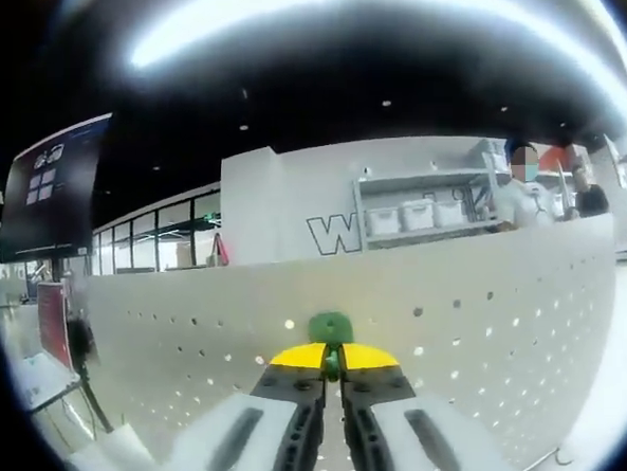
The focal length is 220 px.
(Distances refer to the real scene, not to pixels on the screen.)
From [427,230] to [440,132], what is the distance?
1.685 metres

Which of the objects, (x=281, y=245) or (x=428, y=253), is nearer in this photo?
(x=428, y=253)

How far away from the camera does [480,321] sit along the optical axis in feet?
0.343

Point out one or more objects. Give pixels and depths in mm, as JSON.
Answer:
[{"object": "green plastic hook assembly", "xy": [331, 327], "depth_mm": 120}]

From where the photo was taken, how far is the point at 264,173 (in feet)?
8.976

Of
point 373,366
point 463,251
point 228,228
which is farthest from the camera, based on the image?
point 228,228

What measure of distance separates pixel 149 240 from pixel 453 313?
17.093 ft

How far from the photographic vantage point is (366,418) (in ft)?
0.168

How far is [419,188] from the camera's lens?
2.332 metres

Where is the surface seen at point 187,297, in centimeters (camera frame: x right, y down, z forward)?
(-9.4, 4.5, 14.2)

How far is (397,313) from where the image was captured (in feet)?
0.380

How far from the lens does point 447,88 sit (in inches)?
68.12

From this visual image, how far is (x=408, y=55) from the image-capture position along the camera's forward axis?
1420 millimetres

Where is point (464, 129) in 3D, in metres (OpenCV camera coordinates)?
(2.098, -1.519, 2.370)

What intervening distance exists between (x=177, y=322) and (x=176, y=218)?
4438 mm

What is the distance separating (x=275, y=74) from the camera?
5.533 ft

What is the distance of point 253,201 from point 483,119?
3315mm

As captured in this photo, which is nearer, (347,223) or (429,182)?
(429,182)
